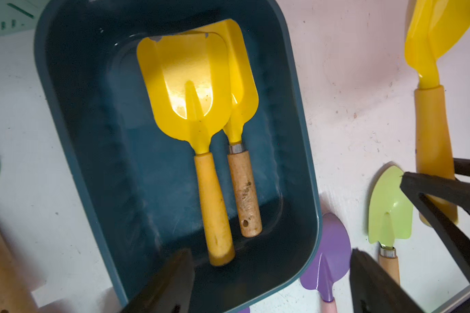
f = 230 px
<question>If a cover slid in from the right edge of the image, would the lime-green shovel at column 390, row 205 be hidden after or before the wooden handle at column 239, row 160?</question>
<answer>Before.</answer>
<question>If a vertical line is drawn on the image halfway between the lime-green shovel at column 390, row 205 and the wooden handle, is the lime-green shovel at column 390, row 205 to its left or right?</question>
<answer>Right.</answer>
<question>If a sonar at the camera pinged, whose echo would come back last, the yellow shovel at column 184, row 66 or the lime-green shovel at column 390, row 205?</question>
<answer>The lime-green shovel.</answer>
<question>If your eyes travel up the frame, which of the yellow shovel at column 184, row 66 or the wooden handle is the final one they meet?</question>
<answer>The yellow shovel.</answer>
